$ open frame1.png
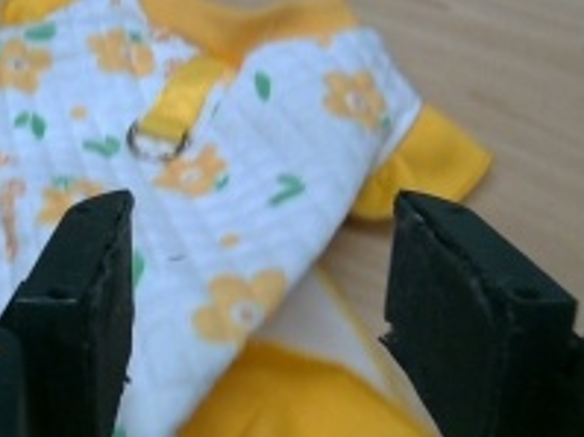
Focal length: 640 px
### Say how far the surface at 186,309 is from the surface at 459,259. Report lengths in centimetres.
My estimate is 10.4 centimetres.

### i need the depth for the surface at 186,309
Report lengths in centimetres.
It's about 17.3 centimetres away.

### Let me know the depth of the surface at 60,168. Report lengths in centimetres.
Around 23.2 centimetres.

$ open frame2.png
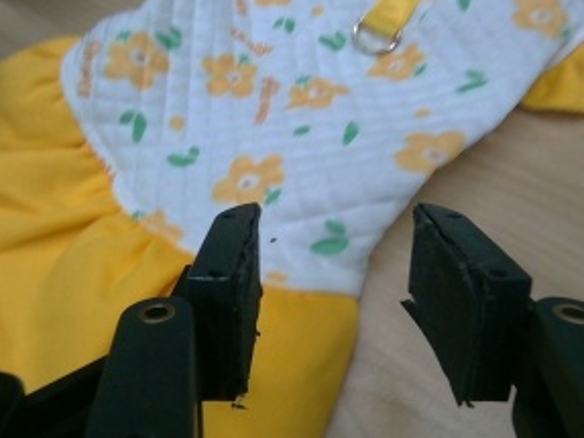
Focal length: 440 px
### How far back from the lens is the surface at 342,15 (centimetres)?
22.7 centimetres or so.

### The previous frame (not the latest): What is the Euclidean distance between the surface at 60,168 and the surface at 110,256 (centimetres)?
Close to 16.4 centimetres.

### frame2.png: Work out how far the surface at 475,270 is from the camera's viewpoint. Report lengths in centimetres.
That's 7.4 centimetres.

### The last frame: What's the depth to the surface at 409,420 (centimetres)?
Roughly 13.8 centimetres from the viewpoint.

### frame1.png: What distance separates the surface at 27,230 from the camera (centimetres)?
Depth: 20.3 centimetres.

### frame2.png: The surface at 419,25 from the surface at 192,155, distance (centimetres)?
Close to 12.6 centimetres.

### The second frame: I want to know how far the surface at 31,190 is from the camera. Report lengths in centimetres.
Roughly 19.0 centimetres from the viewpoint.

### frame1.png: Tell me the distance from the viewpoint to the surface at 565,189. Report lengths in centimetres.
Somewhere near 25.1 centimetres.

